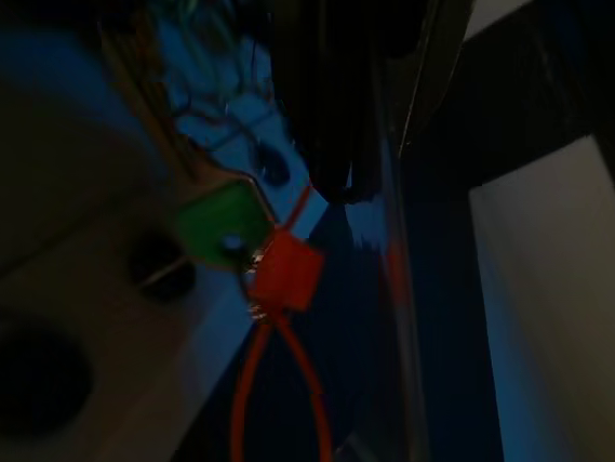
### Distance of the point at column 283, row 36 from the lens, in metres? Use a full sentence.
From the viewpoint of this photo, the point at column 283, row 36 is 0.069 metres away.

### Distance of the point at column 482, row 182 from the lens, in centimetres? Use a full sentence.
From the lens, the point at column 482, row 182 is about 78.2 centimetres away.

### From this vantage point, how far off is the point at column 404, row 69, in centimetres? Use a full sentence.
The camera sees the point at column 404, row 69 at a depth of 7.0 centimetres.

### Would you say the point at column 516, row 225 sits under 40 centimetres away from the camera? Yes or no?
no

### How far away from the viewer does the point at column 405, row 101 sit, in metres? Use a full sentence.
Seen from the camera, the point at column 405, row 101 lies at a depth of 0.074 metres.

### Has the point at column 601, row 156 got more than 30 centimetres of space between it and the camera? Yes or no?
yes

